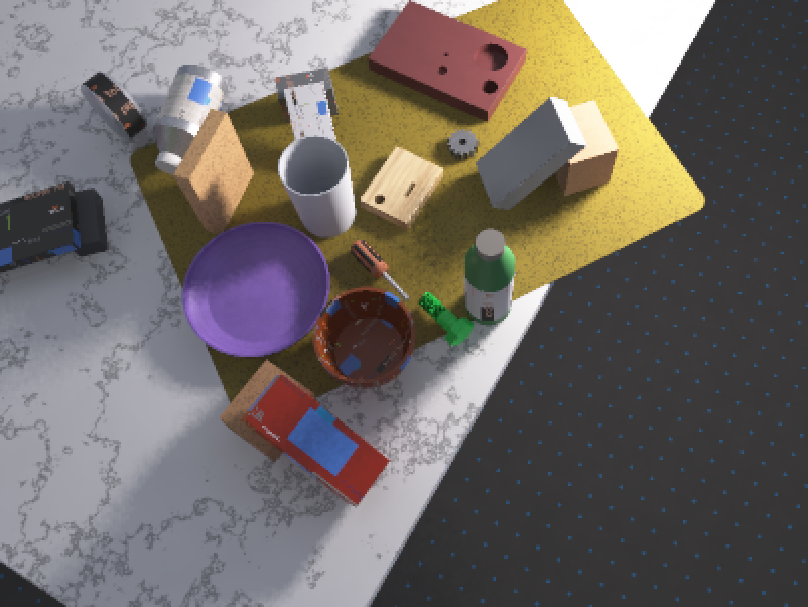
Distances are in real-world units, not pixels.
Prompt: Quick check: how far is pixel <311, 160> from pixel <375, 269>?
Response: roughly 14.8 cm

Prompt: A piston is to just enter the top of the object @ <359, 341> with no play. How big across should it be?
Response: roughly 10.3 cm

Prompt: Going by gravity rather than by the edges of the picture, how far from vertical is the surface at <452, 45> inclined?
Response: roughly 90°

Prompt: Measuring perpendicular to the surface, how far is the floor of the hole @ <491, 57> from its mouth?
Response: roughly 1.5 cm

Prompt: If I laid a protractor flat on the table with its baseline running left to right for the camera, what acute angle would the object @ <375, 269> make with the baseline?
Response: roughly 50°

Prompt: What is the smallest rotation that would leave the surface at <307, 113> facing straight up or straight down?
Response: roughly 38°

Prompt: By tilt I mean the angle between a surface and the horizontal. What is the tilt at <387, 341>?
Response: roughly 1°

